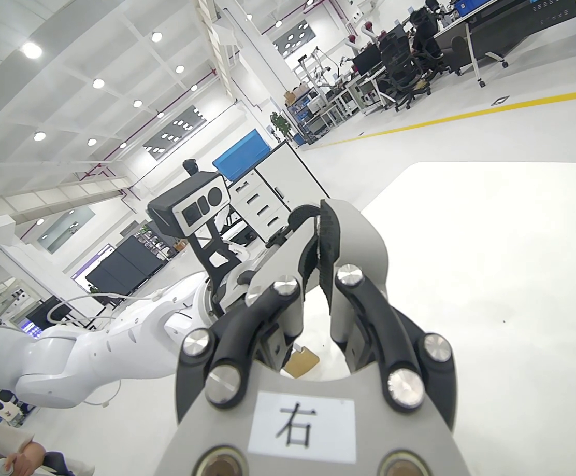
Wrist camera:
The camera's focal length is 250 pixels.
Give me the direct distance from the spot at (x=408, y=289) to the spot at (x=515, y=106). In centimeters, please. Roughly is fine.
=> The distance separating the spot at (x=408, y=289) and the spot at (x=515, y=106) is roughly 244 centimeters.
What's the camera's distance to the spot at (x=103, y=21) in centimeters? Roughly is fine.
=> From where the picture was taken, the spot at (x=103, y=21) is about 278 centimeters away.
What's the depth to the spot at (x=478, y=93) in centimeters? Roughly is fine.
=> From the viewpoint of this photo, the spot at (x=478, y=93) is 234 centimeters away.
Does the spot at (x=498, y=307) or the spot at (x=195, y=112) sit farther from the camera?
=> Given the spot at (x=498, y=307) and the spot at (x=195, y=112), the farther one from the lens is the spot at (x=195, y=112).
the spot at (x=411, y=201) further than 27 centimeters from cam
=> yes
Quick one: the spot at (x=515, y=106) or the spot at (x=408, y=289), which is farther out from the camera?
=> Of the two, the spot at (x=408, y=289) and the spot at (x=515, y=106), the farther is the spot at (x=515, y=106).
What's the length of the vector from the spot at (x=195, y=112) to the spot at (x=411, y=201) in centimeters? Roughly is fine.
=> In the real scene, the spot at (x=195, y=112) and the spot at (x=411, y=201) are separated by 659 centimeters, point to point.
